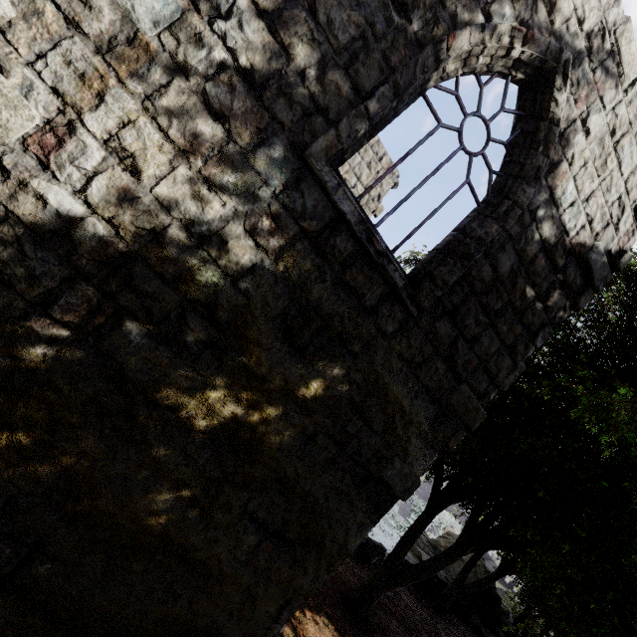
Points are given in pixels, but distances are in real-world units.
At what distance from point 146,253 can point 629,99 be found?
628 centimetres

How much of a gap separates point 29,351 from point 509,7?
5646mm

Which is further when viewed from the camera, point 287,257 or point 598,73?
point 598,73

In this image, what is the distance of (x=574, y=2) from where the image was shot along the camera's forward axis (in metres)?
3.64

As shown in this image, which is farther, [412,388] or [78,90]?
[412,388]

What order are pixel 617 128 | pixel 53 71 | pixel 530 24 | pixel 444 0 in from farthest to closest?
pixel 617 128, pixel 530 24, pixel 444 0, pixel 53 71

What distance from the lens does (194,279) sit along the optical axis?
282 centimetres

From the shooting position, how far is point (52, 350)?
2.57 m

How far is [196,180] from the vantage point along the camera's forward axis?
269 centimetres

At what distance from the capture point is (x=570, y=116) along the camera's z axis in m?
3.96

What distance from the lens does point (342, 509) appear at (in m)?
3.94

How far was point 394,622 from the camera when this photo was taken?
1020cm

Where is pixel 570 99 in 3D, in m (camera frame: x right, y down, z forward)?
(3.09, -2.69, 3.90)

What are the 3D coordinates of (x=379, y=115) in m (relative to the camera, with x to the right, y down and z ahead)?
(0.60, -1.99, 3.13)

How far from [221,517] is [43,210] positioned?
3247mm

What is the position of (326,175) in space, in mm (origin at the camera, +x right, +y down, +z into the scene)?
(80, -1358, 3027)

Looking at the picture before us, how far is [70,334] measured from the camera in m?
2.59

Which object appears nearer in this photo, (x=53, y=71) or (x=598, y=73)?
(x=53, y=71)

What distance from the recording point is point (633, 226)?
15.8 feet

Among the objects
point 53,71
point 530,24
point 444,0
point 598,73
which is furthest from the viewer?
point 598,73

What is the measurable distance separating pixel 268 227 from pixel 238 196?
1.20 feet

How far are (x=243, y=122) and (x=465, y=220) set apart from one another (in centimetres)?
281

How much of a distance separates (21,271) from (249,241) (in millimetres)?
1727
